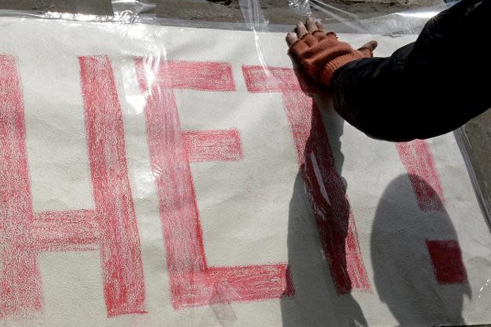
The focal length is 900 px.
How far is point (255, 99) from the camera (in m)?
1.64
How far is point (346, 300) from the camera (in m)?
1.53
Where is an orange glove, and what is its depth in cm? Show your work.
Position in the image: (326, 54)
Edges: (290, 54), (372, 54)
Size in pixels = 372 - 290 = 82 px
Real size ~ 15.0 cm
Depth = focal length * real size / size in pixels = 900 * 15.0 / 82 = 164.6 cm
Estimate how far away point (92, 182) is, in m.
1.49
